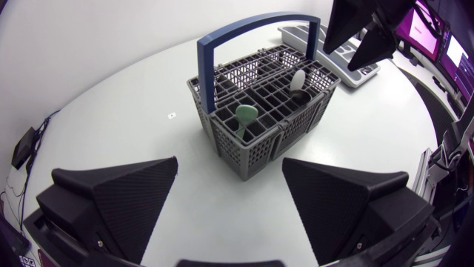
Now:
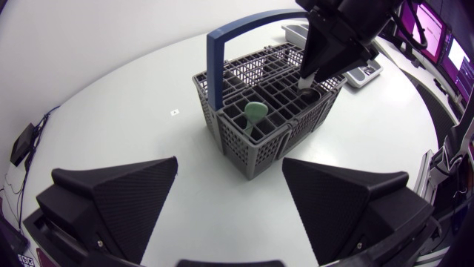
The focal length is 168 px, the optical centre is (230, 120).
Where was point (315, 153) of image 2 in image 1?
[310, 153]
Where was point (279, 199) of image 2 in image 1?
[275, 199]
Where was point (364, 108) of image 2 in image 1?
[360, 108]
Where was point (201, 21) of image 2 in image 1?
[198, 25]
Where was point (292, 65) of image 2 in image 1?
[286, 67]
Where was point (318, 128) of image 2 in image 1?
[314, 129]
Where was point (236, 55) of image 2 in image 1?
[230, 59]
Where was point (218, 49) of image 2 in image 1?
[208, 54]
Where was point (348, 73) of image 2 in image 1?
[344, 73]
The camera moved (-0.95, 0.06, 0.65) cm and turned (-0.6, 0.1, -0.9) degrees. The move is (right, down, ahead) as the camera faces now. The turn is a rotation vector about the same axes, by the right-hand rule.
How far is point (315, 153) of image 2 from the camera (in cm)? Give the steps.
Same point in image 1: (310, 153)
Lens distortion: too large to triangulate
Estimated depth ≈ 28.1 cm
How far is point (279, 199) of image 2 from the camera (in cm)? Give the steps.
Same point in image 1: (275, 199)
Lens distortion: too large to triangulate
Estimated depth ≈ 23.6 cm
